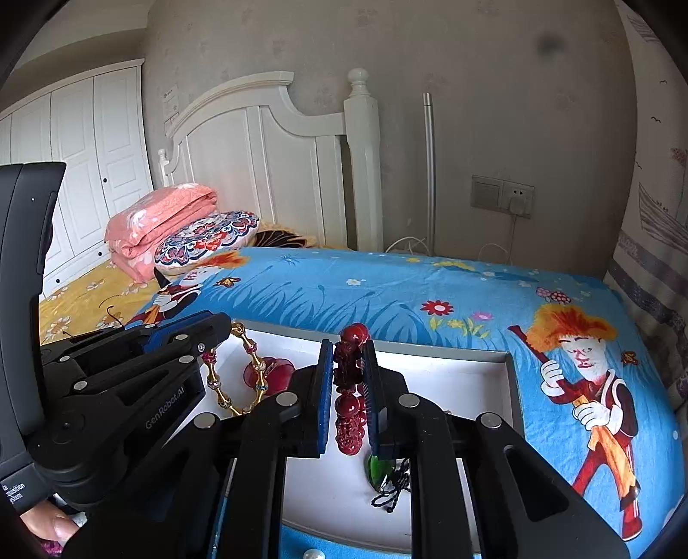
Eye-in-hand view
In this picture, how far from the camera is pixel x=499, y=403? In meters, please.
0.186 meters.

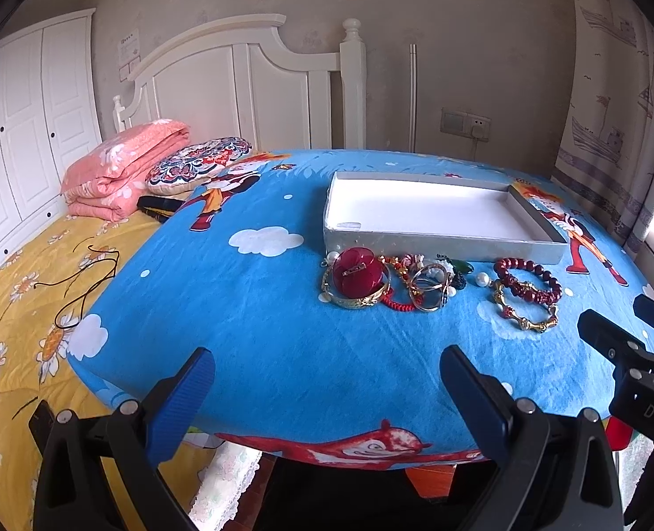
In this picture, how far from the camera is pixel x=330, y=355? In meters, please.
0.187 meters.

